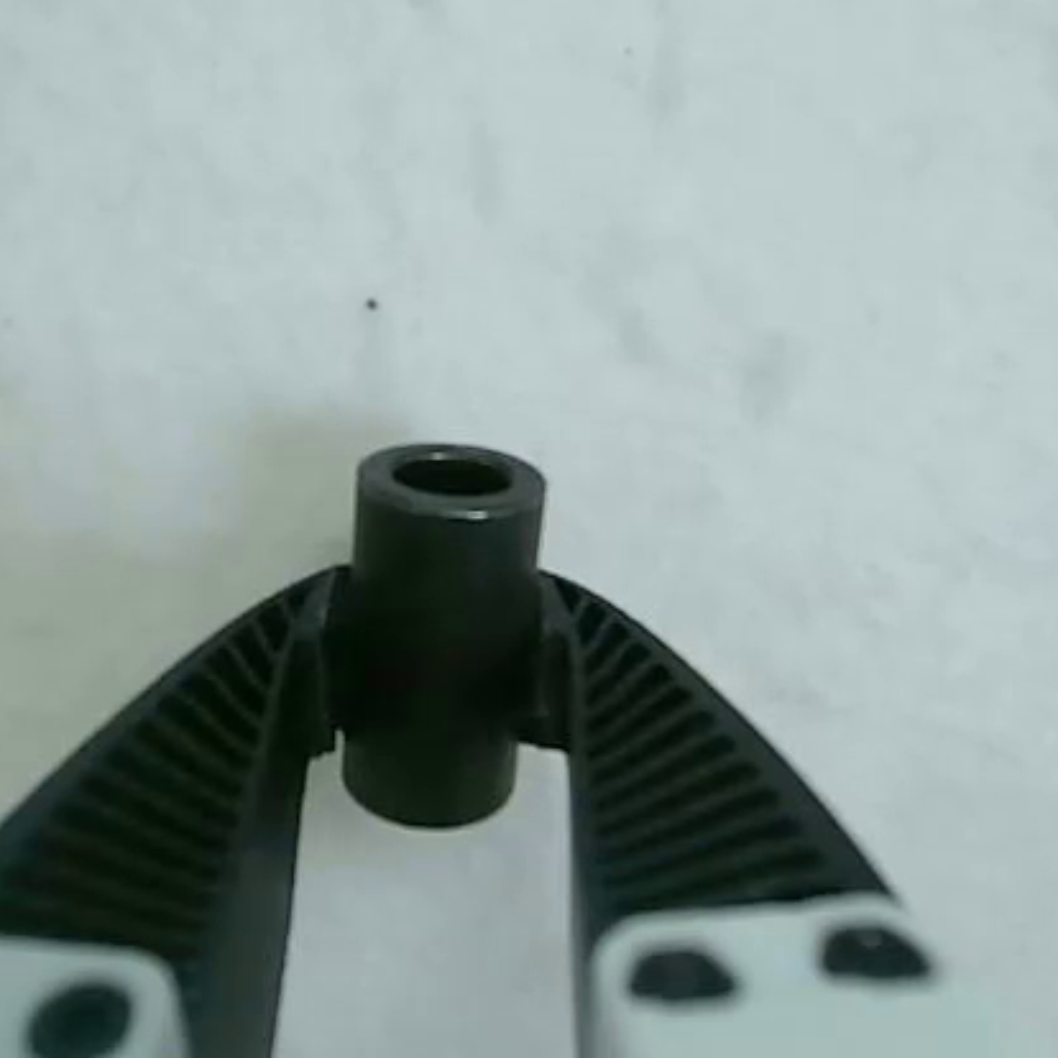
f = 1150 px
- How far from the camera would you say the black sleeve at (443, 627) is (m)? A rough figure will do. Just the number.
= 0.11
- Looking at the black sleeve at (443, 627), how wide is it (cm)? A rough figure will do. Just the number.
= 2
